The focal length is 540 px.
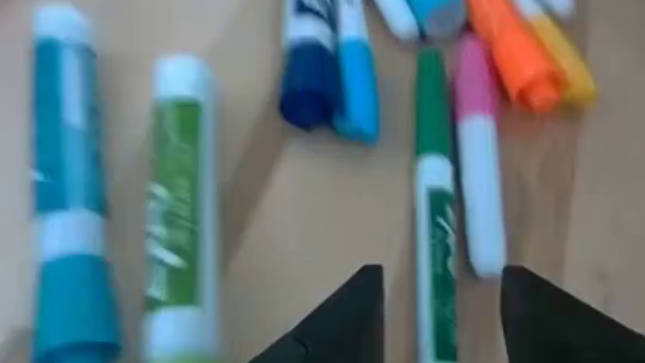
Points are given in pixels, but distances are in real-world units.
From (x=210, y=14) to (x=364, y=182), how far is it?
3.65 inches

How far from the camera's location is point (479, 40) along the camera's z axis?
18.2cm

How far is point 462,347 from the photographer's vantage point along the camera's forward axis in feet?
0.441

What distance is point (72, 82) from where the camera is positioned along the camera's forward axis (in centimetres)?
16.7

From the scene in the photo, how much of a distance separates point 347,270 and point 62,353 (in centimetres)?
6.9

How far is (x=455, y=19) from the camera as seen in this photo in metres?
0.188

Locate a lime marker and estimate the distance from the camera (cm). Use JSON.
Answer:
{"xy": [177, 222], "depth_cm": 13.9}

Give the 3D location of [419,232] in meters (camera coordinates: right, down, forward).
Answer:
(0.026, 0.014, 0.144)

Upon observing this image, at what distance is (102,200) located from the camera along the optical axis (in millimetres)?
152

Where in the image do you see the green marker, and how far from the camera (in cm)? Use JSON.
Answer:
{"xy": [437, 288], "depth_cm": 13.3}

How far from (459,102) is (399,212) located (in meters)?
0.042

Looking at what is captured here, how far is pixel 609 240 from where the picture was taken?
0.488ft

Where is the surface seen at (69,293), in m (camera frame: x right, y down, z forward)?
(-0.057, 0.026, 0.131)

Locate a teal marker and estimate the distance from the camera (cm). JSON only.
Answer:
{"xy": [69, 222], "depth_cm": 14.2}

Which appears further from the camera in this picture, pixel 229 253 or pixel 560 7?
pixel 560 7

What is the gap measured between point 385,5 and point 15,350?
0.504 feet

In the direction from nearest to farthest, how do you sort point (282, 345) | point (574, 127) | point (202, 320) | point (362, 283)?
point (282, 345) → point (362, 283) → point (202, 320) → point (574, 127)

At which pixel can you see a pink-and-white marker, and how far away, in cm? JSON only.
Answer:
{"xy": [477, 174], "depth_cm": 15.3}

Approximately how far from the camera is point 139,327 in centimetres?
14.2

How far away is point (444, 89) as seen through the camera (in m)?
0.173

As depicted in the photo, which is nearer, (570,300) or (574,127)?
(570,300)
